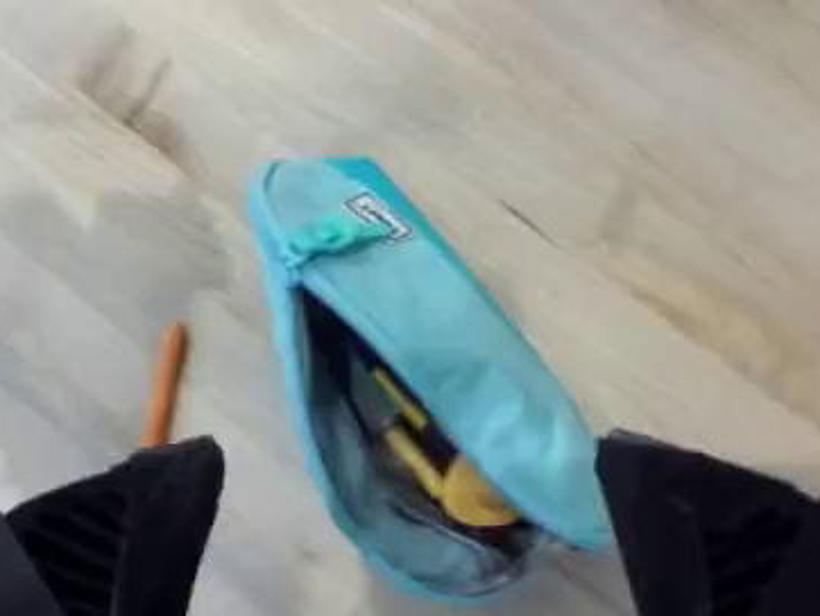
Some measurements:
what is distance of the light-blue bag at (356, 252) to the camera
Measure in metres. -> Depth: 0.365 metres.
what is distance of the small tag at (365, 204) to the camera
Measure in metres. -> Depth: 0.394 metres.
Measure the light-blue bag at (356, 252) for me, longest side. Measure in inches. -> That's around 8.6 inches.
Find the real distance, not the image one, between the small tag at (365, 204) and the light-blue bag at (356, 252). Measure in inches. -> It's about 1.6 inches.
